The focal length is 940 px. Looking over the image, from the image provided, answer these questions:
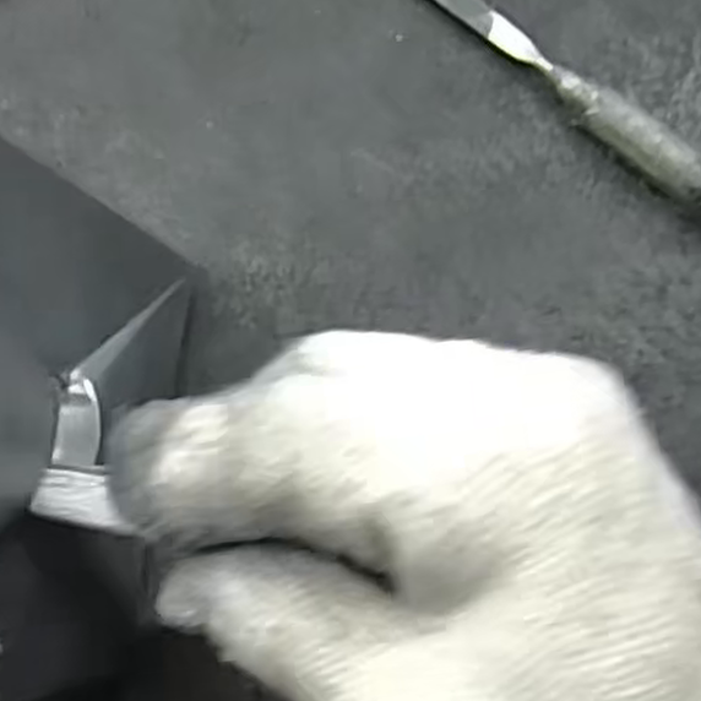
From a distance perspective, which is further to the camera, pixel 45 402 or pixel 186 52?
pixel 186 52

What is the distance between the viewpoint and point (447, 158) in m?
0.308

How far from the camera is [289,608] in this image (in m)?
0.184

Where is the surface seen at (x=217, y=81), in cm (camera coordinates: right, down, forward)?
(-4.5, -9.0, 31.3)

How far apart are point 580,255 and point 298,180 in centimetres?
9.5

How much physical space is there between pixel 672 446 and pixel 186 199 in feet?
0.573

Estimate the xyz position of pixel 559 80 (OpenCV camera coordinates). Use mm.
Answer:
(68, -87, 302)

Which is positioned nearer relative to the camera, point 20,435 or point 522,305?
point 20,435

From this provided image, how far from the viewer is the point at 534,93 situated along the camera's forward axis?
1.018 feet

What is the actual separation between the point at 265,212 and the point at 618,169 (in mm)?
116

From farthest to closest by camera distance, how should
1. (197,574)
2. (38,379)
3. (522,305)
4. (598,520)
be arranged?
1. (522,305)
2. (38,379)
3. (197,574)
4. (598,520)

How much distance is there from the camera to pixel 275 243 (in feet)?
0.998

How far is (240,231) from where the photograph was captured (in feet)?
1.000

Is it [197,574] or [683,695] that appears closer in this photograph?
[683,695]

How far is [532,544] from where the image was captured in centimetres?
15.5

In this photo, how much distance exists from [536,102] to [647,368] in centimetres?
9.5

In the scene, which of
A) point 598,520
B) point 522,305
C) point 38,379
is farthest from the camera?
point 522,305

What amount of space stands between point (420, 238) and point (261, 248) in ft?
0.170

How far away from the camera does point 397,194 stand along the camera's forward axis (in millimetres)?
305

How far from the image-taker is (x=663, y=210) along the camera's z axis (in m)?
0.304

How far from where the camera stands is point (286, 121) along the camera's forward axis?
309mm

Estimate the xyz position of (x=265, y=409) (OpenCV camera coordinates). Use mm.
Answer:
(-16, 11, 175)

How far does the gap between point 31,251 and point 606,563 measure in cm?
13.6
